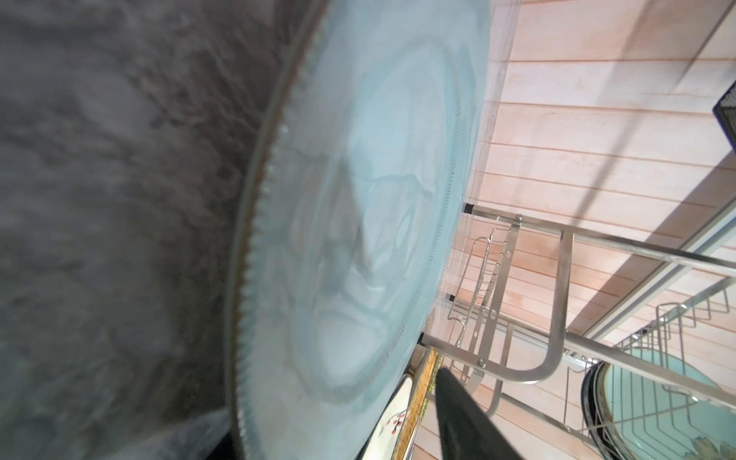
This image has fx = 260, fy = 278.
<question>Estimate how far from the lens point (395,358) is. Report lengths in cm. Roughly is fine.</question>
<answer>18 cm</answer>
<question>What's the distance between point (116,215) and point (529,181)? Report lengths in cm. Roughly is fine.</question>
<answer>67 cm</answer>
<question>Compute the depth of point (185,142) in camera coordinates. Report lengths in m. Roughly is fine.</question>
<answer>0.05 m</answer>
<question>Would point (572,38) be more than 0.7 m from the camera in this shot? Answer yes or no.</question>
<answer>no</answer>
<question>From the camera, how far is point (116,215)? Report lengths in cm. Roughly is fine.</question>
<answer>4 cm</answer>
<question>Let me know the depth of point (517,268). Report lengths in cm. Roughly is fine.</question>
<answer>74 cm</answer>
